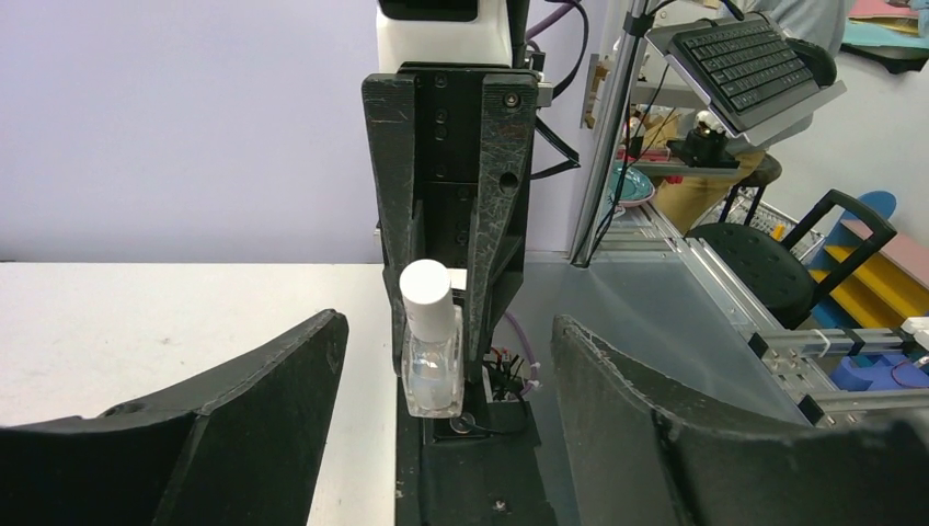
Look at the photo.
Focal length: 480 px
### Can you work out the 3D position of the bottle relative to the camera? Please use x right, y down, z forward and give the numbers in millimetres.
(-11, 31, 166)

